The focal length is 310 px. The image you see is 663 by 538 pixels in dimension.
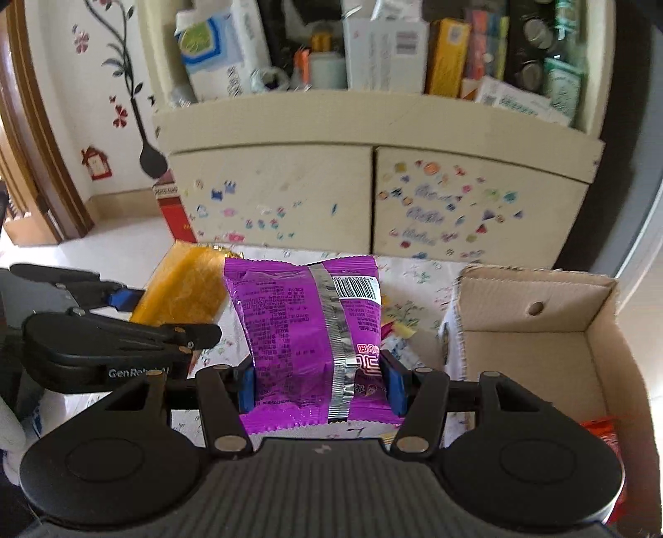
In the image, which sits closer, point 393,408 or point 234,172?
point 393,408

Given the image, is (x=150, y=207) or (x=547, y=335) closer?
(x=547, y=335)

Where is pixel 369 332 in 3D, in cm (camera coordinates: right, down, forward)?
(1.9, 2.1, 12.3)

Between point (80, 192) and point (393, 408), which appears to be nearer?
point (393, 408)

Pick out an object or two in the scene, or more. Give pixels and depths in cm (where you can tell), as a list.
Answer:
- yellow bag (182, 290): 18.9 cm
- purple snack bag (303, 327): 12.1 cm
- red packet (605, 435)
- open cardboard box (531, 344): 25.9 cm

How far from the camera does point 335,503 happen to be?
0.135 feet

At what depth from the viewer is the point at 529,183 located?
273 millimetres

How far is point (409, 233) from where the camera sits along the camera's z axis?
36.3 centimetres

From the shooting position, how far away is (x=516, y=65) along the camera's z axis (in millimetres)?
243

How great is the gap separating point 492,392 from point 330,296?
0.08 metres

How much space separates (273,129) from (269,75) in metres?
0.07

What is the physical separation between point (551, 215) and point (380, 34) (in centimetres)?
28.0

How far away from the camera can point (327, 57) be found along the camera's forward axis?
0.859 feet

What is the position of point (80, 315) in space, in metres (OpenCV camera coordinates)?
(-0.125, 0.017, 0.122)

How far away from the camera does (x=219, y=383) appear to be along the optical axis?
8.4 cm

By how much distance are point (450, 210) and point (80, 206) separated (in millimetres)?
1409

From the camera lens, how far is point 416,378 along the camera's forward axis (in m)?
0.09

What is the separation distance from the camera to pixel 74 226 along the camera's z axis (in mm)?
1012
